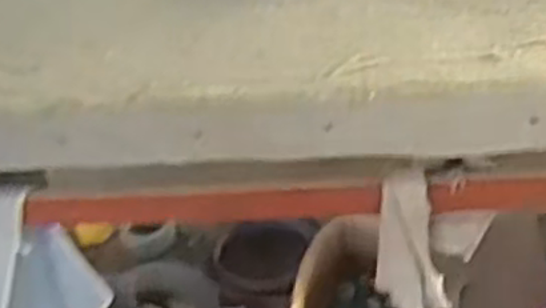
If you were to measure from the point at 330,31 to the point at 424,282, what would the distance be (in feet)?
1.136

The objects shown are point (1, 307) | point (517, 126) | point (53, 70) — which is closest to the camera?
point (517, 126)

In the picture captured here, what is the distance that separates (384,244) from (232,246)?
1.873ft

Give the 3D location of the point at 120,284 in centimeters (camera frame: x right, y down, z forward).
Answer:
(-27.4, 23.5, 159.1)

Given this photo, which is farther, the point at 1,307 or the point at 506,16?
the point at 1,307

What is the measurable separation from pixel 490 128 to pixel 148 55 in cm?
41.6

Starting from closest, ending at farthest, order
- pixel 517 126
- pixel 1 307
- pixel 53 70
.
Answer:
pixel 517 126
pixel 53 70
pixel 1 307

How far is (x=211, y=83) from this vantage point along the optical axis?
39.87 inches

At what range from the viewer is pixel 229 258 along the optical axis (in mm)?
1631

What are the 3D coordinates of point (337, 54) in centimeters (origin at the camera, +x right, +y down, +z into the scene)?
(7.5, -11.6, 103.2)

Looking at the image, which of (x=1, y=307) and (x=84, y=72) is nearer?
(x=84, y=72)

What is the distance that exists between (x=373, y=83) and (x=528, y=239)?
2.421 feet

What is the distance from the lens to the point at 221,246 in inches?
64.08

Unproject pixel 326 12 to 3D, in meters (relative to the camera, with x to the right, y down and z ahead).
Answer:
(0.067, -0.174, 1.097)

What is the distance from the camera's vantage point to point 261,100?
1001mm

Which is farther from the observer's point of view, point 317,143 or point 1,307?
point 1,307

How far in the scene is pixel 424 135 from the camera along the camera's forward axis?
3.293 ft

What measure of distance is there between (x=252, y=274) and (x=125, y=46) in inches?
26.31

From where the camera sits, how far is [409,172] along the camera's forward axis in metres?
1.067

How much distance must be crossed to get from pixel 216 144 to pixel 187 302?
0.640 metres

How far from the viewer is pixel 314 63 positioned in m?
1.023

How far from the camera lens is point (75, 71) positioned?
1.090 metres

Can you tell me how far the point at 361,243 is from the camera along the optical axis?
1.449 m
